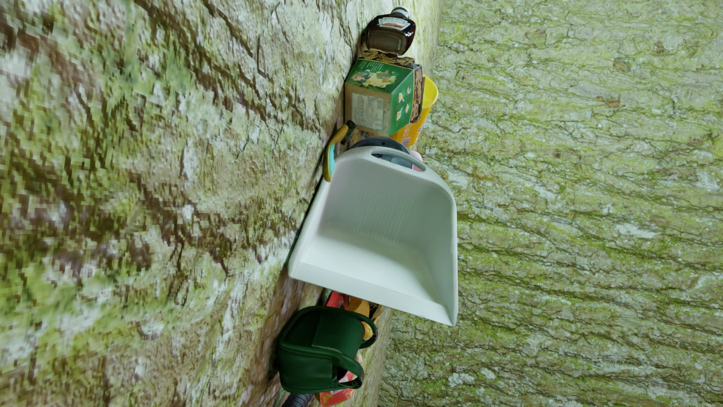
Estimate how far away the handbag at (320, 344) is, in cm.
68.4
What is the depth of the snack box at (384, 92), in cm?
83.5
